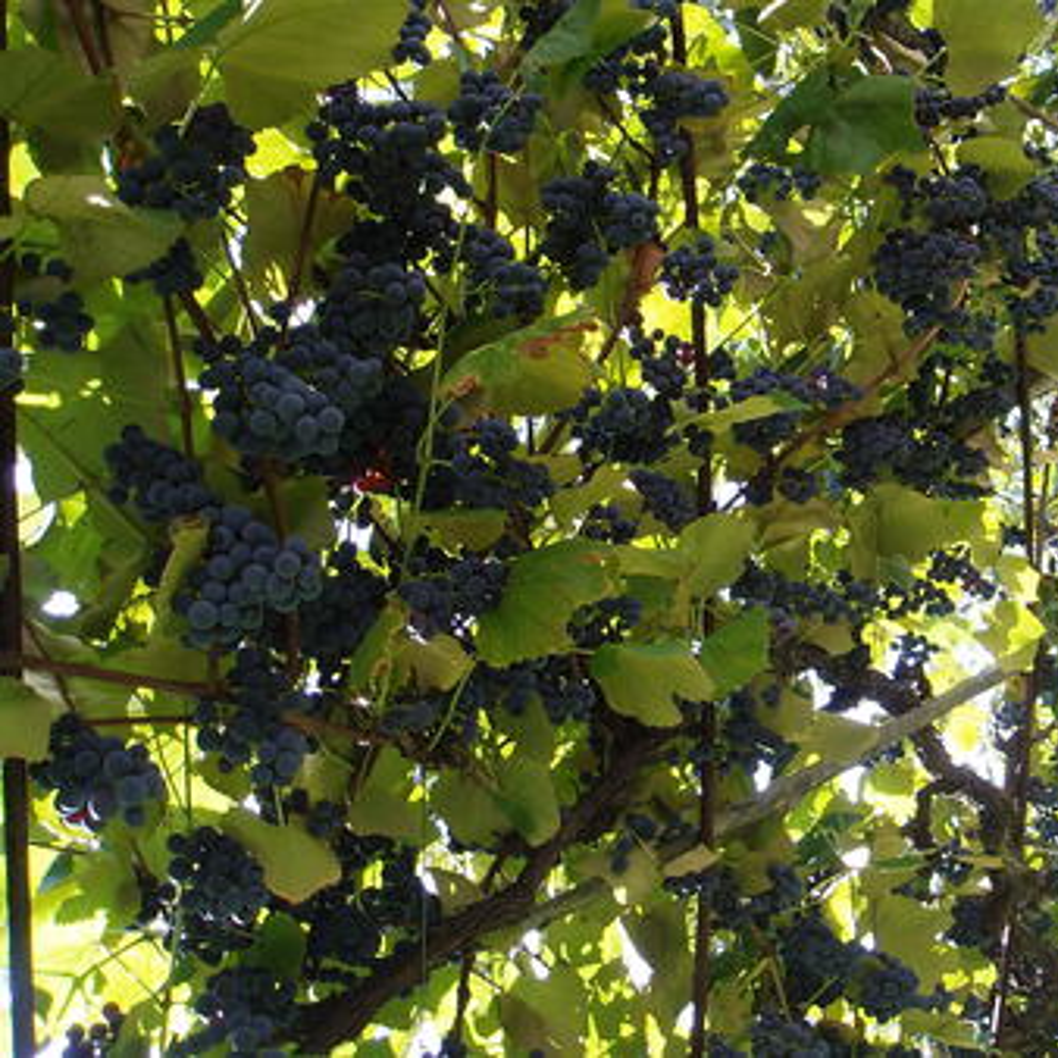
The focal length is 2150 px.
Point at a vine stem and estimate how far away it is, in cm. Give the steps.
Location: (179, 377)
Endpoints: (167, 298), (192, 458)
Size in the image = sqrt((192 - 167)**2 + (458 - 298)**2) = 162 px
Real size ~ 12.5 cm
Depth = focal length * real size / size in the image = 2150 * 12.5 / 162 = 165.9 cm
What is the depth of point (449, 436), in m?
1.76
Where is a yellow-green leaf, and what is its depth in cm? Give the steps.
Location: (649, 680)
Endpoints: (593, 668), (712, 690)
Size in the image = sqrt((712 - 593)**2 + (690 - 668)**2) = 121 px
Real size ~ 10.8 cm
Depth = focal length * real size / size in the image = 2150 * 10.8 / 121 = 191.9 cm
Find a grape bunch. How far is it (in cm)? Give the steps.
Location: (389, 173)
Endpoints: (345, 89), (430, 248)
Size in the image = sqrt((430 - 345)**2 + (248 - 89)**2) = 180 px
Real size ~ 14.3 cm
Depth = focal length * real size / size in the image = 2150 * 14.3 / 180 = 170.8 cm
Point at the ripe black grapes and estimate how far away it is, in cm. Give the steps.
Location: (245, 580)
Endpoints: (189, 633), (295, 539)
Size in the image = sqrt((295 - 189)**2 + (633 - 539)**2) = 142 px
Real size ~ 10.2 cm
Depth = focal length * real size / size in the image = 2150 * 10.2 / 142 = 154.4 cm
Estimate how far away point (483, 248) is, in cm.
174.2
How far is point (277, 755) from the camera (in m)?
1.64
